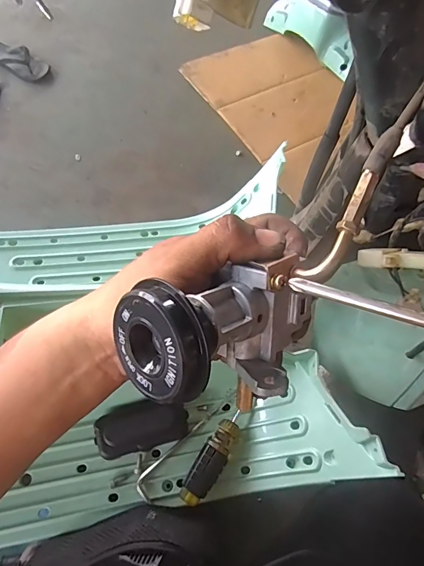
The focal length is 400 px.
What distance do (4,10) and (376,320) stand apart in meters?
1.664

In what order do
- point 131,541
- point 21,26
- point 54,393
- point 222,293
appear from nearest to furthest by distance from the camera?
point 222,293, point 54,393, point 131,541, point 21,26

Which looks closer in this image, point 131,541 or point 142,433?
point 131,541

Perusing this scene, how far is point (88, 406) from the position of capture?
246mm

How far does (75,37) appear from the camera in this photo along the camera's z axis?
4.351ft

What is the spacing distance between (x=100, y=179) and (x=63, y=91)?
0.395 metres

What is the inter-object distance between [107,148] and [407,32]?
1068 mm

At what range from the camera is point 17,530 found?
43.9 cm

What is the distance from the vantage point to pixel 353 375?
0.456 meters

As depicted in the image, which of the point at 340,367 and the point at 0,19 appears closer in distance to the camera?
the point at 340,367

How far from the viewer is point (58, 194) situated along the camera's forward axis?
1.056 meters

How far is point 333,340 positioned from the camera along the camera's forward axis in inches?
18.32

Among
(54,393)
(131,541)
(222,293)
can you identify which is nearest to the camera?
(222,293)

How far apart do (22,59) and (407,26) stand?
56.25 inches

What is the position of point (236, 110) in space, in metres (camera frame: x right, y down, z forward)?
(0.075, -0.527, 1.201)

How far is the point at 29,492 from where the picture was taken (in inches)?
17.81

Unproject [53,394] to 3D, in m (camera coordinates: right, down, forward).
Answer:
(-0.091, 0.064, 0.228)

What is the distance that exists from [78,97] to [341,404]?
1160mm

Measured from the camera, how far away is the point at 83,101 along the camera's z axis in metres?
1.228

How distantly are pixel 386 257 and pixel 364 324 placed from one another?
0.748 feet

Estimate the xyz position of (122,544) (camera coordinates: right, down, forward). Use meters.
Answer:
(-0.087, 0.253, 0.387)

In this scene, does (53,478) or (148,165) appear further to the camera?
(148,165)

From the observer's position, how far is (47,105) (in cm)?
120.8
